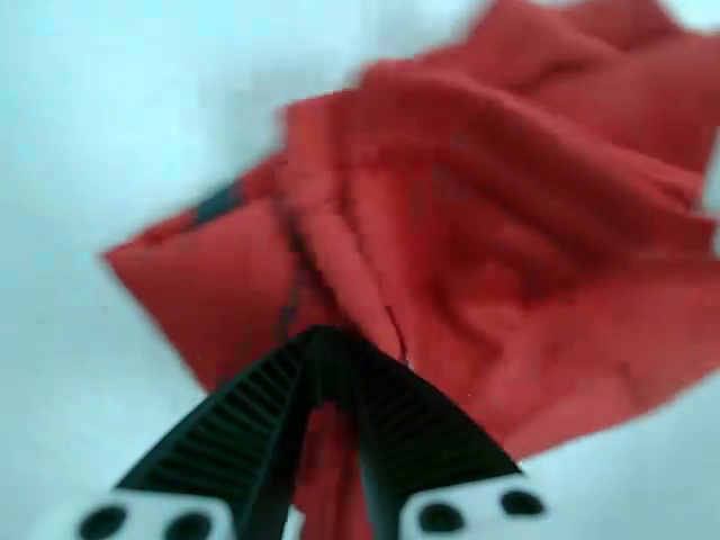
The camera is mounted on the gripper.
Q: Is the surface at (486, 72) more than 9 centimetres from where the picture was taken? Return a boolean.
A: true
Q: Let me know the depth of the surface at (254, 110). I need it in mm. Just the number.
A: 130
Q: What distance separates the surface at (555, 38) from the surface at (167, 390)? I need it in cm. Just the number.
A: 14.9
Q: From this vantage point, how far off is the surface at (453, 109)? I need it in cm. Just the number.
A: 12.4
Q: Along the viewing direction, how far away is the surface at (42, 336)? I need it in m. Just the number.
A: 0.156
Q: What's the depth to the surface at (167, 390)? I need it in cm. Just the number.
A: 16.4
